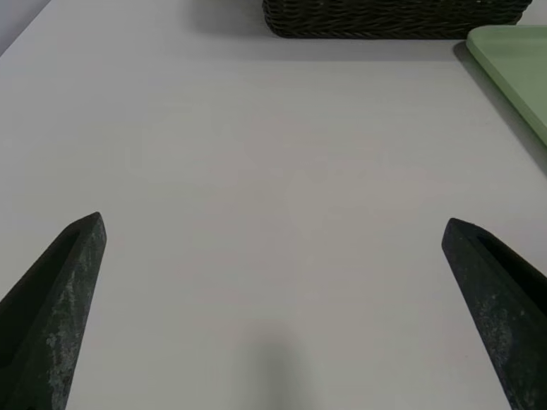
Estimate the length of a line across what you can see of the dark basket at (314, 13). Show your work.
Real size ≈ 23.4 cm
Edges: (265, 13), (521, 13)
Apparent size = 521 − 265 = 256 px
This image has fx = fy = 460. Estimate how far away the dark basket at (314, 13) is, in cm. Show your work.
Depth = focal length × real size / apparent size = 460 × 23.4 / 256 = 42.0 cm
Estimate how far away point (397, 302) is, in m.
0.21
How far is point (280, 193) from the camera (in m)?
0.27
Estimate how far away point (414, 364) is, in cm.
18.9
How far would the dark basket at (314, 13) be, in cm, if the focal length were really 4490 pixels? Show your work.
Depth = focal length × real size / apparent size = 4490 × 23.4 / 256 = 410.4 cm
